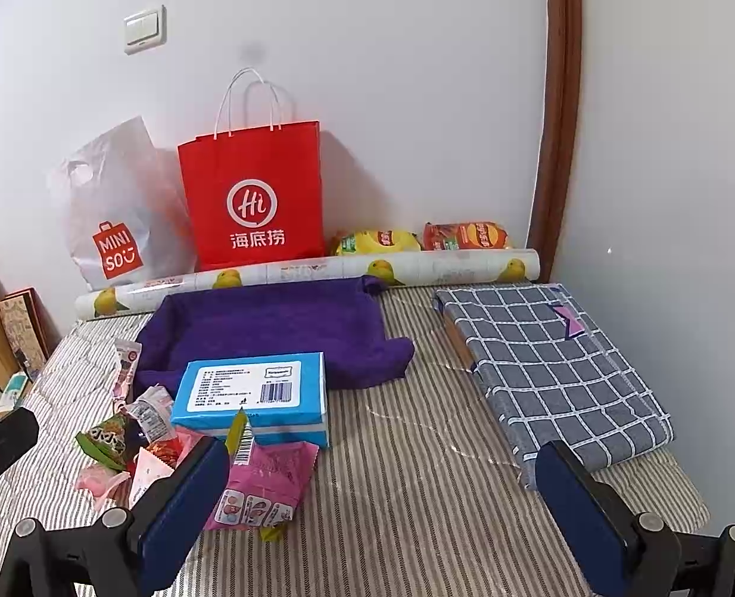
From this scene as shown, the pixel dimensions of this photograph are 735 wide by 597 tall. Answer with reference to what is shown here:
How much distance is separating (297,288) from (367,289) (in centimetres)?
11.1

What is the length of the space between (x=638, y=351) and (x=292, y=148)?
66.8 centimetres

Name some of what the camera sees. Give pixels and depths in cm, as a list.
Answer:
- pink pack [261,484]: 25.1 cm
- folded checked cloth [553,366]: 41.7 cm
- purple cloth tray [269,327]: 52.7 cm

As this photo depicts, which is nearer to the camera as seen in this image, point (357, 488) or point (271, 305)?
point (357, 488)

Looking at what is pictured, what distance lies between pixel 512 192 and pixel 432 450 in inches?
23.76

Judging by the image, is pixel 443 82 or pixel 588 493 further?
pixel 443 82

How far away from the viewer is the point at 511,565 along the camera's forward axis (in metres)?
0.231

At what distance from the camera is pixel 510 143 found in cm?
67.7

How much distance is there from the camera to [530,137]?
2.204 feet

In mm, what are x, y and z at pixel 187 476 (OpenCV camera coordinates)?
(-49, 46, 81)

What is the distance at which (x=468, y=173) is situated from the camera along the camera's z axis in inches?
27.77

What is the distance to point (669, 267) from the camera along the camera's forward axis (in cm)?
43.1

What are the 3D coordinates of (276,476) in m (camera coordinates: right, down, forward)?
(-0.075, 0.142, 0.265)

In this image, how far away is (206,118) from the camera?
58.0 centimetres

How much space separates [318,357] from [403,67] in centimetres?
54.3

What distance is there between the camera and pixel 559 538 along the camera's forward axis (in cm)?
24.5

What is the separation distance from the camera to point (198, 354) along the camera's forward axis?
18.60 inches

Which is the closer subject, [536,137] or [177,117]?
[177,117]
